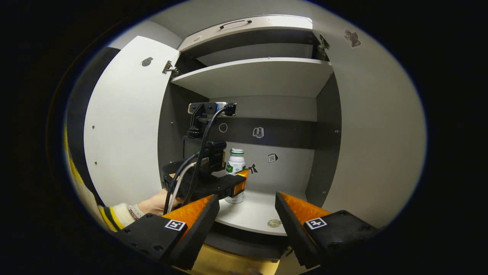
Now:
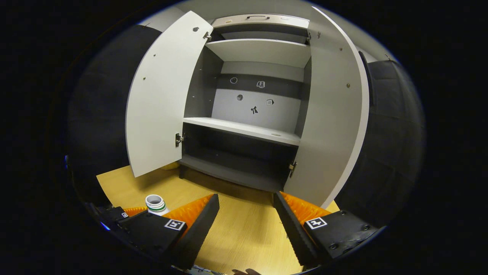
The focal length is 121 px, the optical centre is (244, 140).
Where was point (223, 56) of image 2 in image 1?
[204, 92]
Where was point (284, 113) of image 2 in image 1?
[292, 171]
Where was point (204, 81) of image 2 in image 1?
[181, 136]
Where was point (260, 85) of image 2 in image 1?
[258, 134]
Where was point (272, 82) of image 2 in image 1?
[273, 128]
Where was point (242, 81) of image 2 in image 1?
[234, 128]
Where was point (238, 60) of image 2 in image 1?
[225, 96]
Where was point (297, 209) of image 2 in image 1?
on the gripper
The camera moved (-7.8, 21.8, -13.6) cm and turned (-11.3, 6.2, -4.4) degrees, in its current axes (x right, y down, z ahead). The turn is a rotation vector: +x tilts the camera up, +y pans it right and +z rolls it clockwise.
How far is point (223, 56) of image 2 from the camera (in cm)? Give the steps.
Same point in image 1: (204, 92)
Lens distortion: too large to triangulate
Depth ≈ 53.1 cm
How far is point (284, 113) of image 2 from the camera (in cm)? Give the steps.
Same point in image 1: (292, 171)
Lens distortion: too large to triangulate
Depth ≈ 59.0 cm
